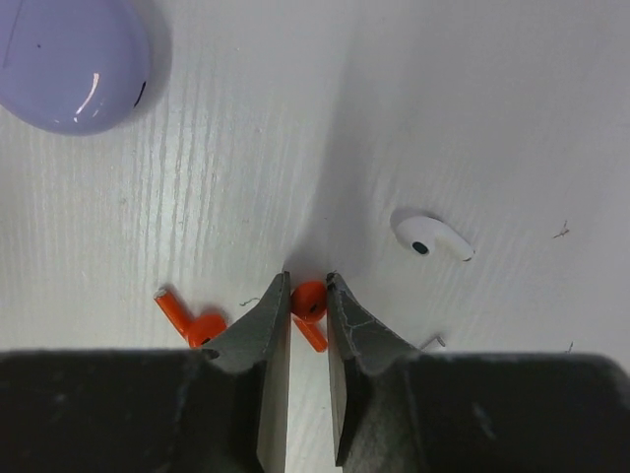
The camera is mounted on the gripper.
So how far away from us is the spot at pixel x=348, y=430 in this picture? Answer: 6.5 cm
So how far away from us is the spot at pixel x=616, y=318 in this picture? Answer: 16.1 cm
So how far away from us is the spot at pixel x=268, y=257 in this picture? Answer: 14.9 cm
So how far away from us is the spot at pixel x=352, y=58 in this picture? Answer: 12.4 cm
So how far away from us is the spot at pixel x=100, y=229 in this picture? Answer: 14.4 cm
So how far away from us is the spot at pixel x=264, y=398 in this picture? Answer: 5.5 cm
